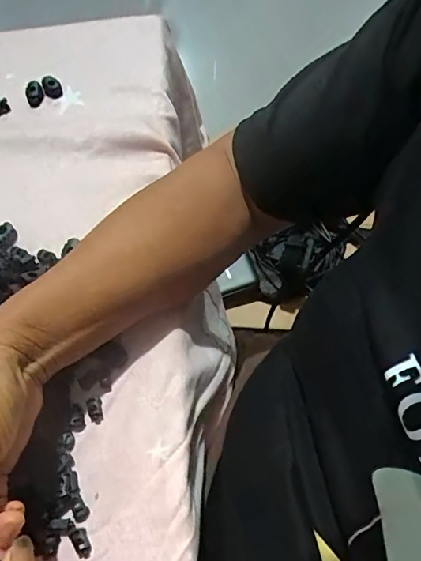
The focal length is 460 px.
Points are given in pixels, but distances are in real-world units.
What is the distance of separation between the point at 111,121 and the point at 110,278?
208mm

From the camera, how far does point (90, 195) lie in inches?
16.55

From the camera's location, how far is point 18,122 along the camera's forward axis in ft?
1.518

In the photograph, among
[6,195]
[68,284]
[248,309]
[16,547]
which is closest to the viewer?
[16,547]

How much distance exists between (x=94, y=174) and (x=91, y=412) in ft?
0.723

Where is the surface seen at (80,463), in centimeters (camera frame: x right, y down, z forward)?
(-8.9, 12.4, 30.0)

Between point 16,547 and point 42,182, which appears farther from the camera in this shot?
point 42,182

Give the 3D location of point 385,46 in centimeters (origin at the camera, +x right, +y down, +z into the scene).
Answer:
(8.8, -11.8, 25.2)

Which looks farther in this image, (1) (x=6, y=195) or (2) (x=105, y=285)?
(1) (x=6, y=195)

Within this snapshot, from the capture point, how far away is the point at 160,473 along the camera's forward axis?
29.5 cm

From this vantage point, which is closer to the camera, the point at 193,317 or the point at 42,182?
the point at 193,317

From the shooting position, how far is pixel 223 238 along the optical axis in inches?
13.41

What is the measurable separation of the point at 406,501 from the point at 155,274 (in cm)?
19.6

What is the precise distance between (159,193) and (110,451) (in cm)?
18.2

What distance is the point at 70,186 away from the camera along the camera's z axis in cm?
42.2

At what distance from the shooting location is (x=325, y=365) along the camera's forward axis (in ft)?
0.826

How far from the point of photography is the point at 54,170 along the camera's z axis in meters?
0.426

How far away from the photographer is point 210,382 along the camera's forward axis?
0.366m

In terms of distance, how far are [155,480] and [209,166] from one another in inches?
8.68

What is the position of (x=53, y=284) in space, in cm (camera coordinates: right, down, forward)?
(-9.9, 0.3, 28.5)

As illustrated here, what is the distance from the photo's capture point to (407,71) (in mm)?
241

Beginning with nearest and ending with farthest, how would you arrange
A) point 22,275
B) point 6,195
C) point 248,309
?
point 22,275 → point 6,195 → point 248,309

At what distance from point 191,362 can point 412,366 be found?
0.183 meters
